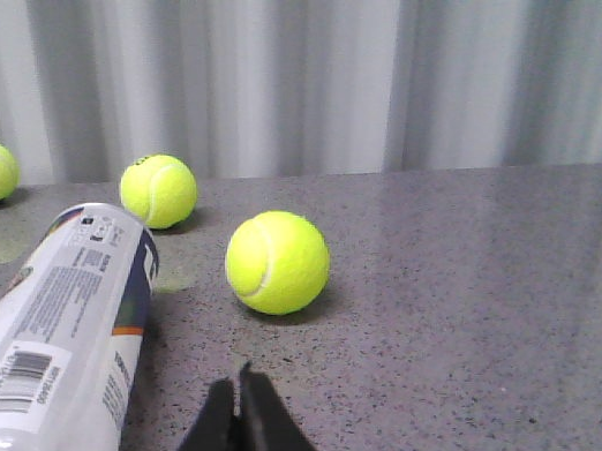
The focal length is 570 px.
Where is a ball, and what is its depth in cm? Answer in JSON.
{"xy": [276, 253], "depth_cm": 34.4}
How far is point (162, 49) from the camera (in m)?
0.609
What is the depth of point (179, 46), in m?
0.613
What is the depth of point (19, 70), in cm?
60.9
